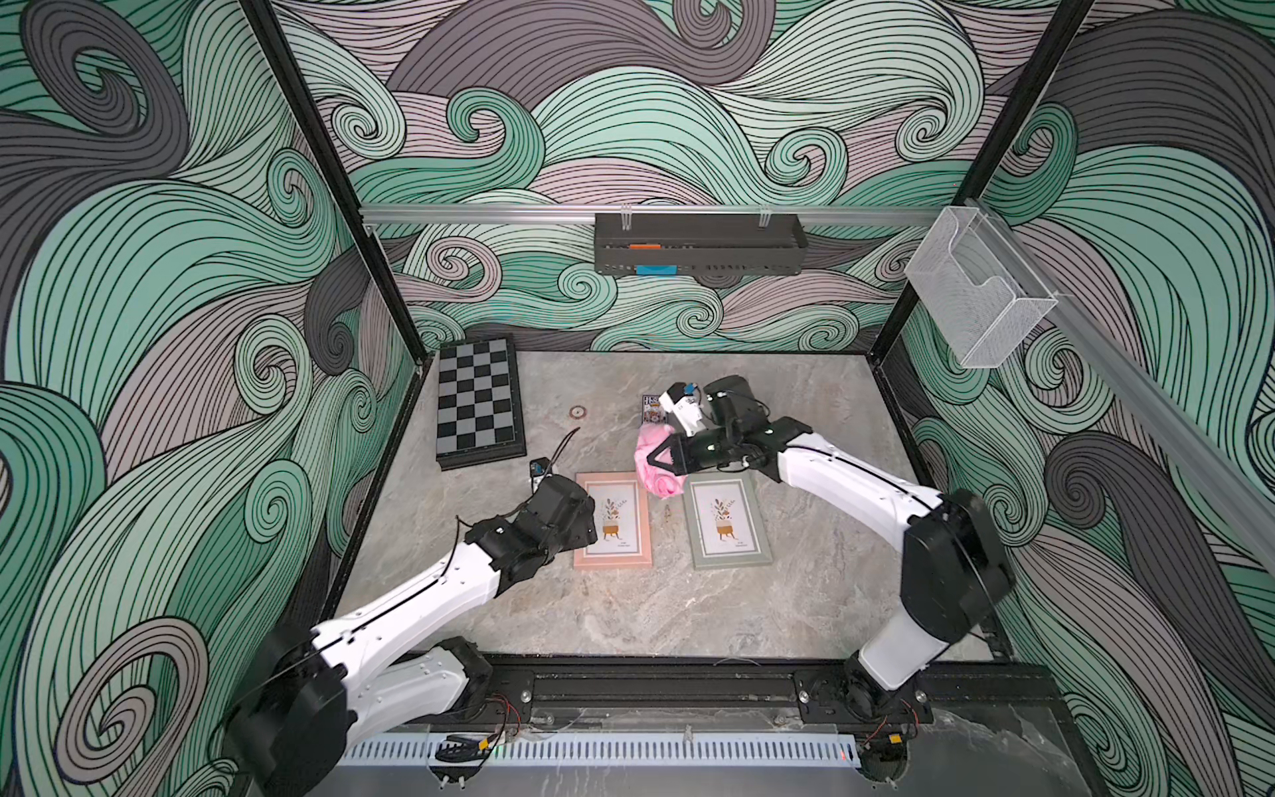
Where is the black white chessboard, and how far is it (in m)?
(479, 413), 1.070 m
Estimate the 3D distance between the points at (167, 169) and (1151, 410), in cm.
124.8
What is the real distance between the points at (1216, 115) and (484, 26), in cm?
95.6
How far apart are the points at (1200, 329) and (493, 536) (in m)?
0.877
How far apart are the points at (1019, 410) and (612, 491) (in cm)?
74.5
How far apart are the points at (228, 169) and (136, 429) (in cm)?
38.1
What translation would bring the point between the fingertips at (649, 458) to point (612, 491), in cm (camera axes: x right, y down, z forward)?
-6.9, 8.6, 13.8
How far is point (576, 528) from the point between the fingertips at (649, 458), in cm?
18.1
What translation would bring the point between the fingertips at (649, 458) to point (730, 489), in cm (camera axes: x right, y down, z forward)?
16.7, 7.8, 12.5
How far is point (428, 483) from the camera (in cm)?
100.2
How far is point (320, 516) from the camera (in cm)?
88.3
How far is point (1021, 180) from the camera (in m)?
0.834
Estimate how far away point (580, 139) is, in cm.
87.7
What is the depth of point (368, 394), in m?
1.054
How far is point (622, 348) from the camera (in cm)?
126.3
